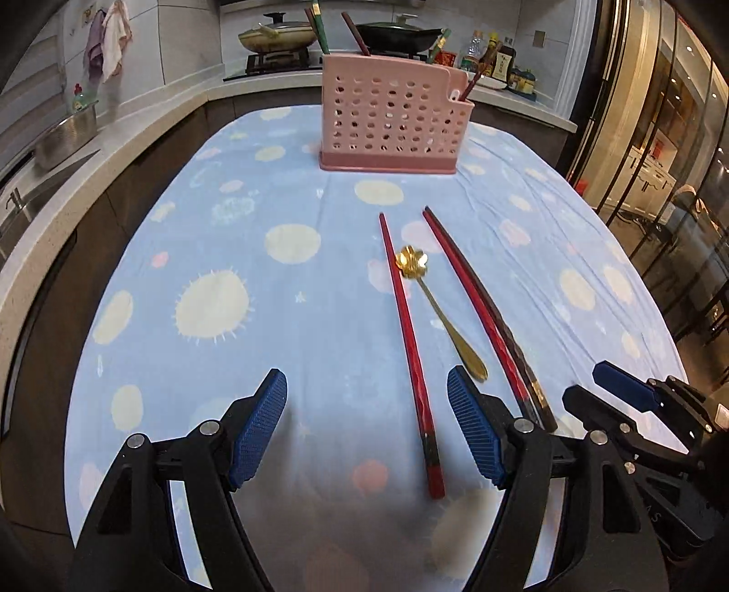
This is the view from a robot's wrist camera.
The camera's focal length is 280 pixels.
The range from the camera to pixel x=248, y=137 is 38.7 cm.
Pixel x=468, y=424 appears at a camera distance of 9.2 cm.
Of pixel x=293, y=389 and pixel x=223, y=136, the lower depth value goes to pixel x=293, y=389.
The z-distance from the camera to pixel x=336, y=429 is 14.5 cm.
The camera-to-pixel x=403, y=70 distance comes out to 22.2 cm.
